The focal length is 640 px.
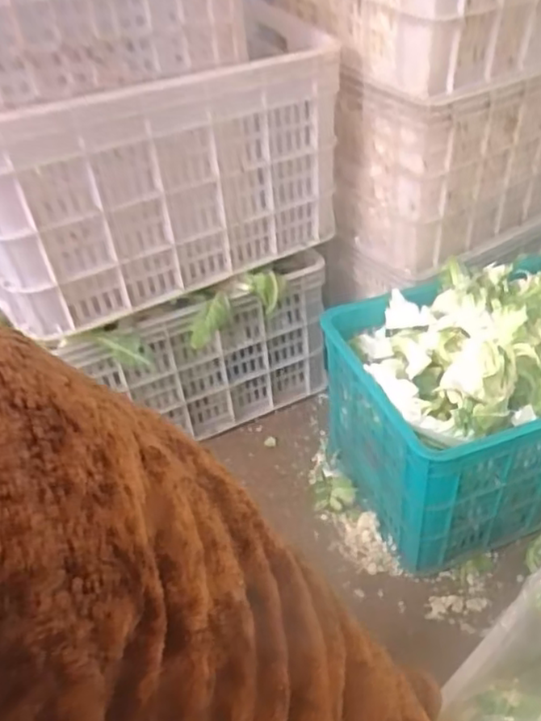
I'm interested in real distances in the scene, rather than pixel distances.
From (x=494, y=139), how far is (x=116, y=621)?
1.063 metres

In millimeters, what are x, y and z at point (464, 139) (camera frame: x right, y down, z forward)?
(299, -313, 1011)

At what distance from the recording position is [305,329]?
47.42 inches

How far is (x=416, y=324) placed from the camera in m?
0.976

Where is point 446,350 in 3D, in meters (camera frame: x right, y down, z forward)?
(0.257, -0.009, 0.911)

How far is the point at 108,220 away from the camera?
3.051ft

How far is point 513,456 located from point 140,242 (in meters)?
0.578

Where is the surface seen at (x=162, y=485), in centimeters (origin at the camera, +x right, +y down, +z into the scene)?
(-2.8, 3.6, 17.7)

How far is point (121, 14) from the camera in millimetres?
834

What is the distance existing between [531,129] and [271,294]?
0.504 metres

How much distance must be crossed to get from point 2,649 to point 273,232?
96.1 cm

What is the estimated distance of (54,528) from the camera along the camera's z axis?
13.8cm

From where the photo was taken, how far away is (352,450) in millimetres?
1014

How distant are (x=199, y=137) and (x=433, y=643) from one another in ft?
2.423

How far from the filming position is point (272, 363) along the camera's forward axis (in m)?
1.194

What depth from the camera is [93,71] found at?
0.852 metres

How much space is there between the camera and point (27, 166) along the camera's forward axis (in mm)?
841

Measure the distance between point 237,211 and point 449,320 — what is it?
1.099 ft
